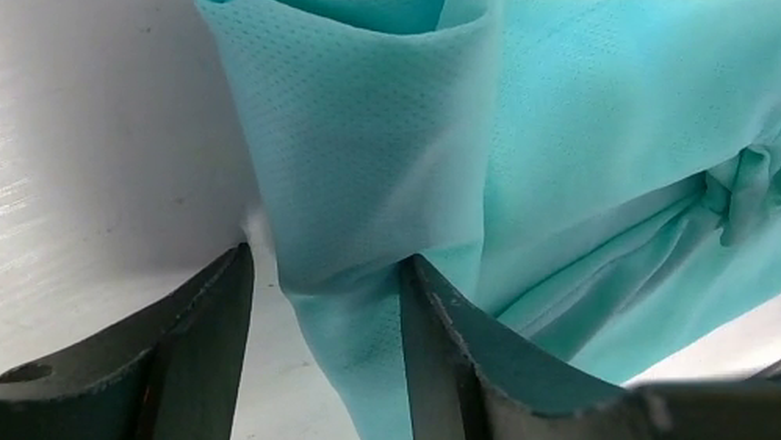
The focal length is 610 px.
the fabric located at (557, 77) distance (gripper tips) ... 3 inches
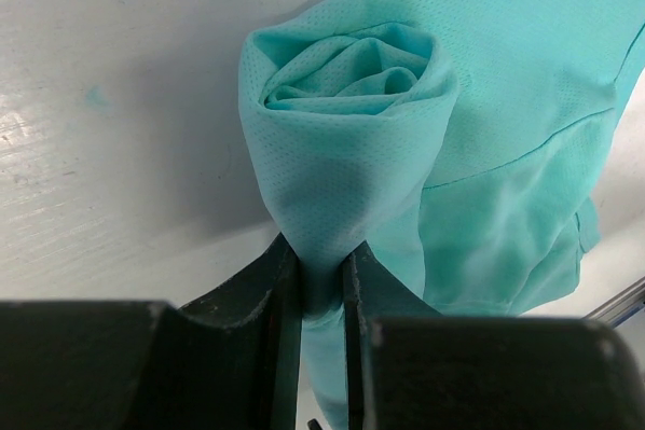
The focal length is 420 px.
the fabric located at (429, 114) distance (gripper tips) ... 2 inches
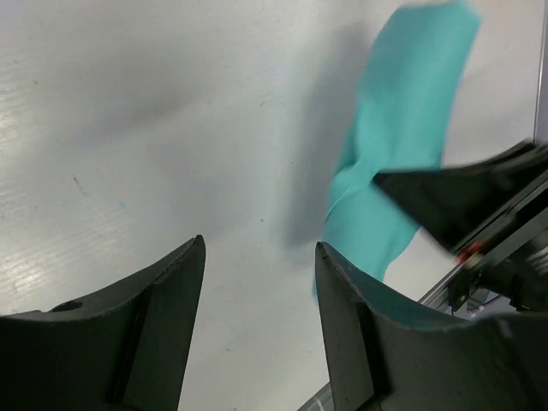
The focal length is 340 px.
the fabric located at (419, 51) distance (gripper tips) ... 8 inches
